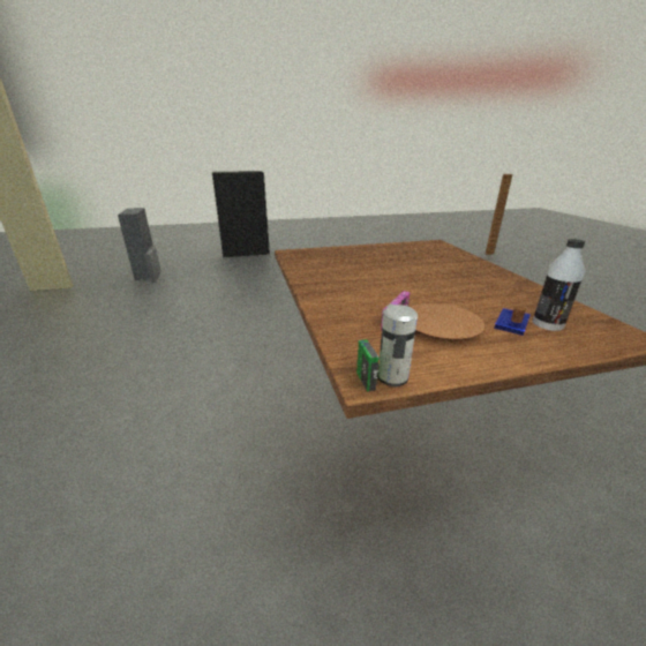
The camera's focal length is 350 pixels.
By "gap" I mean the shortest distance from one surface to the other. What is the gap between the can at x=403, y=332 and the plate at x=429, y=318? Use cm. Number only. 13.1
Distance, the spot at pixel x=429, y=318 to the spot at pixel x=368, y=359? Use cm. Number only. 32.5
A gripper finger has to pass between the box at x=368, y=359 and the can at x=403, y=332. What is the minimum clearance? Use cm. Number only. 1.4
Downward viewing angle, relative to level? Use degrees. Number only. 28
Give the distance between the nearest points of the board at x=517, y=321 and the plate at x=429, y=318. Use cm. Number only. 3.1
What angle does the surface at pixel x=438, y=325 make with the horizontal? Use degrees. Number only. 0
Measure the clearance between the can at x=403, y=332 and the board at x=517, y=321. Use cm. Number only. 29.7
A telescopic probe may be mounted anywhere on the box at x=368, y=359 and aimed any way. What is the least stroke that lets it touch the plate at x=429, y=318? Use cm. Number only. 17.2
